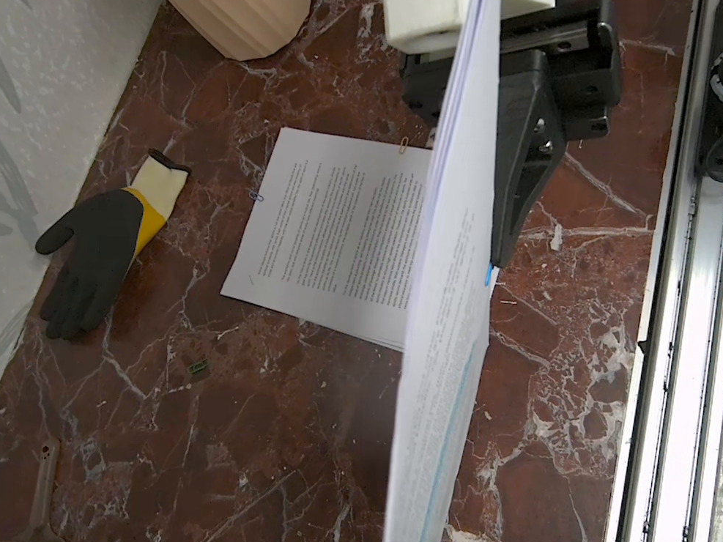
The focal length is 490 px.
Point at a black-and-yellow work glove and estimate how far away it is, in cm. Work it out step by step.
Position in the image: (112, 223)
Opposite edges: (44, 319), (153, 150)
Apparent size = sqrt((153 - 44)^2 + (319 - 150)^2) = 201 px
Real size: about 23.9 cm
Distance from the camera = focal length * real size / apparent size = 490 * 23.9 / 201 = 58.3 cm
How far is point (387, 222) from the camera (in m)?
0.55
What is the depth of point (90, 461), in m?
0.56
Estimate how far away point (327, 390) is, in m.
0.52
